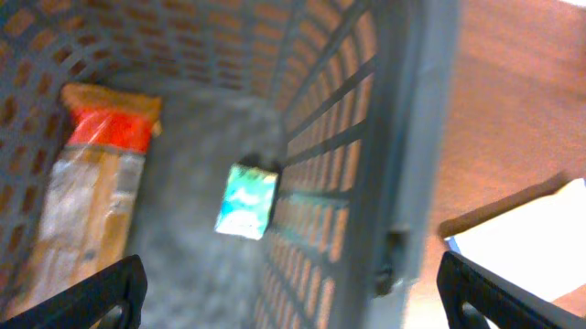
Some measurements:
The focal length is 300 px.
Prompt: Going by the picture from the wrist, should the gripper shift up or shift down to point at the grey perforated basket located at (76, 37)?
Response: Up.

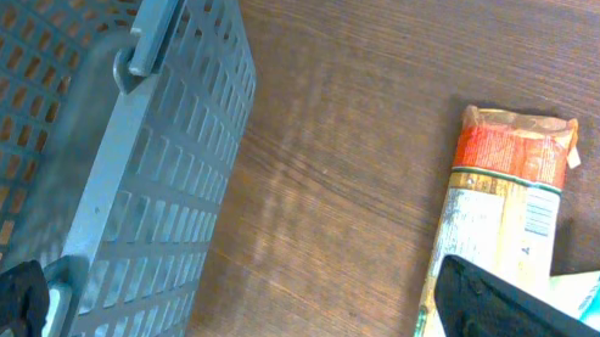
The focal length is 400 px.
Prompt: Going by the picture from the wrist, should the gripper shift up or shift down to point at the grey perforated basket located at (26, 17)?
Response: Up.

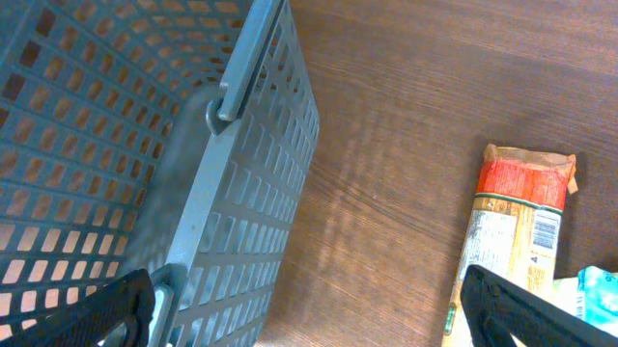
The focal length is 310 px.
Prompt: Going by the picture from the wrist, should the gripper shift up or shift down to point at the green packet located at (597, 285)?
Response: Down.

